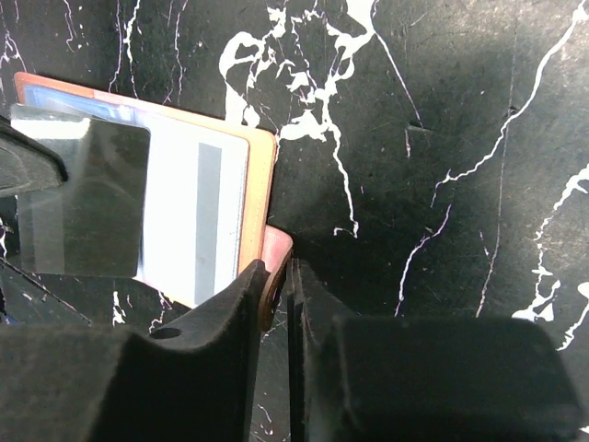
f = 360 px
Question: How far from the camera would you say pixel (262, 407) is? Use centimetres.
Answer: 21.1 centimetres

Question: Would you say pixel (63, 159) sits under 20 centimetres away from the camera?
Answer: yes

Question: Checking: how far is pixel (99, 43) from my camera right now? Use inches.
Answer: 6.6 inches

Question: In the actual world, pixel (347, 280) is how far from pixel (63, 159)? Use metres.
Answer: 0.139 metres

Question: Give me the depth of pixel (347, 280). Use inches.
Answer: 6.1 inches

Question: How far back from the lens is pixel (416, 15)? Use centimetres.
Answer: 11.0 centimetres

